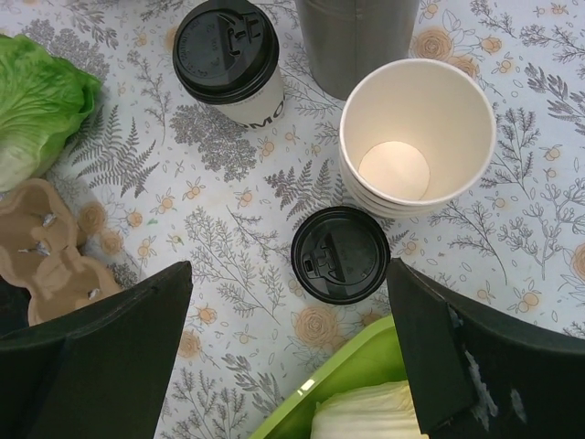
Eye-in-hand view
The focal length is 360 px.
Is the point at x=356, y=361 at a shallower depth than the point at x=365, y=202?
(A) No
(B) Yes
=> A
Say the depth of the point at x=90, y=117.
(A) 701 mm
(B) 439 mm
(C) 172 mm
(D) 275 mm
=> B
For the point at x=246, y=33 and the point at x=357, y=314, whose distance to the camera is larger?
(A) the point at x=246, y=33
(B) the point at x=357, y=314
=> B
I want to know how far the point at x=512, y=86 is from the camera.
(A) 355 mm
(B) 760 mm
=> A
